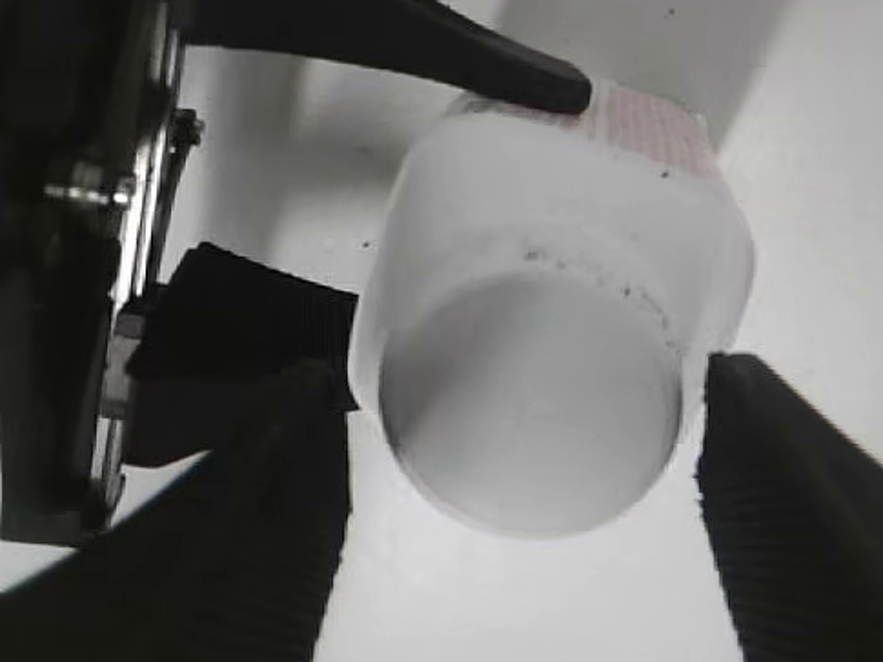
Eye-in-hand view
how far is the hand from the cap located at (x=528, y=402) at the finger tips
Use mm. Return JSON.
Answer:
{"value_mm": 13}
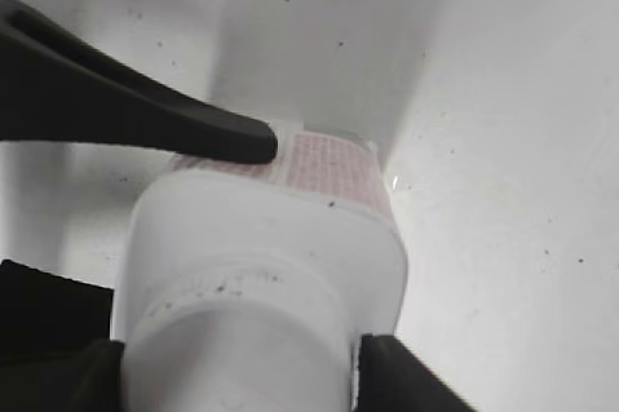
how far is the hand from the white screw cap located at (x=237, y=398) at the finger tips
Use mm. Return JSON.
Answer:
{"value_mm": 19}
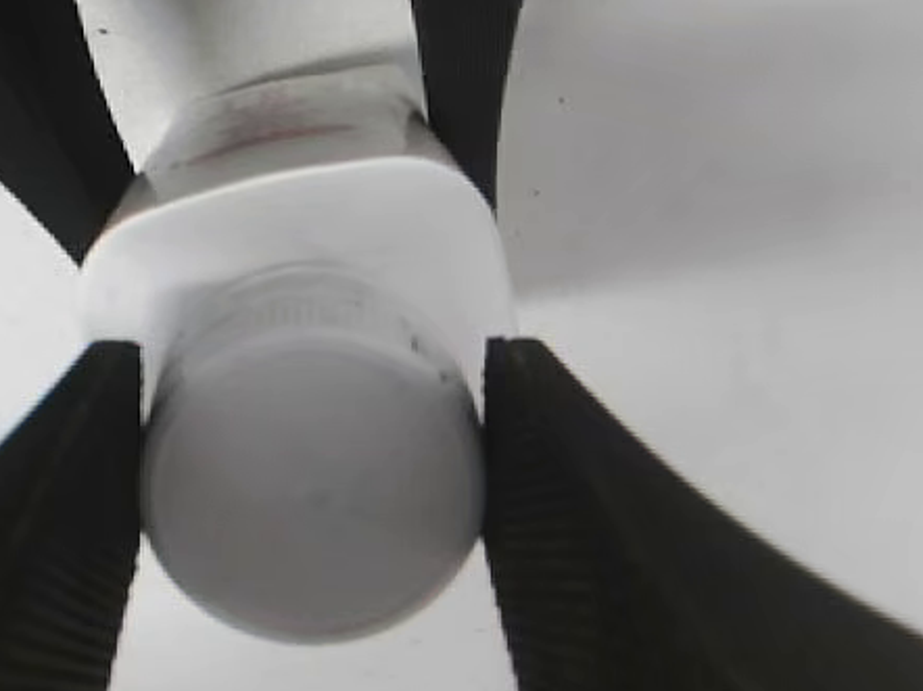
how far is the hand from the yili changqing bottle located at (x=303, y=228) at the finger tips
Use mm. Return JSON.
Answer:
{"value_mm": 24}
